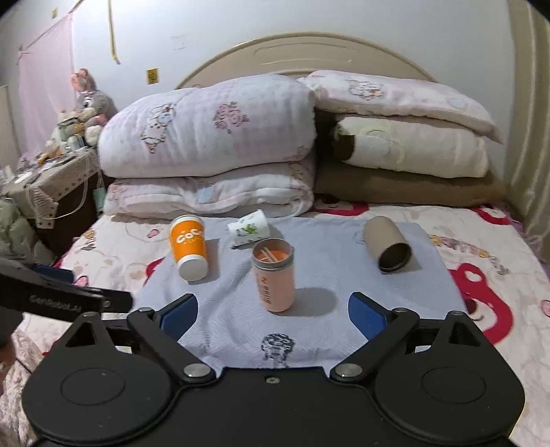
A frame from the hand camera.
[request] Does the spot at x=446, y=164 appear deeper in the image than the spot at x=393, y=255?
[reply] yes
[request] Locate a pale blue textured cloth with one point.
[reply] x=327, y=330
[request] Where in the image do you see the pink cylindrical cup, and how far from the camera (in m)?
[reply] x=275, y=275, 0.362 m
